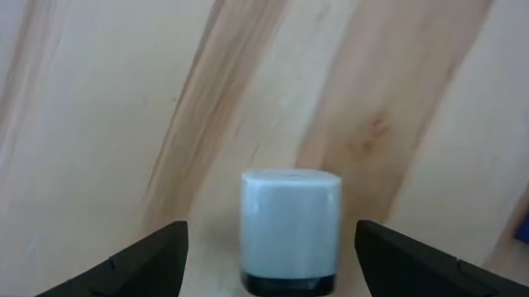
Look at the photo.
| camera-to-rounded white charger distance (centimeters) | 8.4 |
